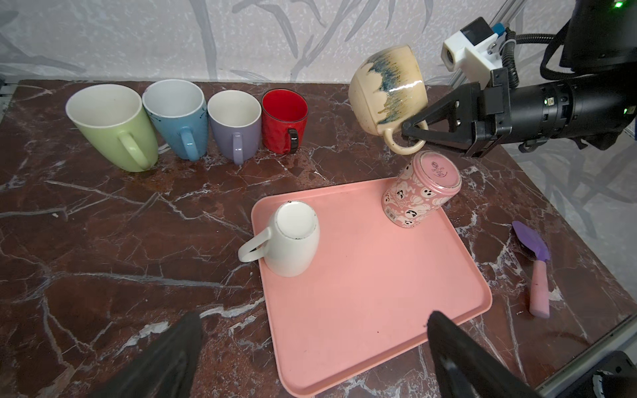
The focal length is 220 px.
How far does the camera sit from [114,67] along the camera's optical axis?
47.3cm

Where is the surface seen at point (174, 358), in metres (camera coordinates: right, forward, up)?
(-0.049, 0.076, -0.052)

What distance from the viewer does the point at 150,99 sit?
0.33m

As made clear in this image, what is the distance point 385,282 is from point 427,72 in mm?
709

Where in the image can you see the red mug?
(284,118)

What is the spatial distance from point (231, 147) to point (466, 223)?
0.50 metres

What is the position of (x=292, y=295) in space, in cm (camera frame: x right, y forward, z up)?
(-3.7, 32.8, -13.4)

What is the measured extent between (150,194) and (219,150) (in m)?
0.13

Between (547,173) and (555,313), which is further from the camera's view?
(547,173)

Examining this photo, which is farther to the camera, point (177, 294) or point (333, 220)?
point (333, 220)

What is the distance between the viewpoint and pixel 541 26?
0.60 meters

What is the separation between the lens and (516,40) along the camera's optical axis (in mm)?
255

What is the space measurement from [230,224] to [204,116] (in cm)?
16.5

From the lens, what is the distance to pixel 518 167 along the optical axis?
630 mm

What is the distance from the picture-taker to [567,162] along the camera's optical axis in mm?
587

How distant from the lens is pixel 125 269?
0.30 metres

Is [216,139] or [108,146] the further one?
[216,139]

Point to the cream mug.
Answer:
(387, 87)

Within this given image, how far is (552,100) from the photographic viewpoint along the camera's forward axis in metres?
0.23
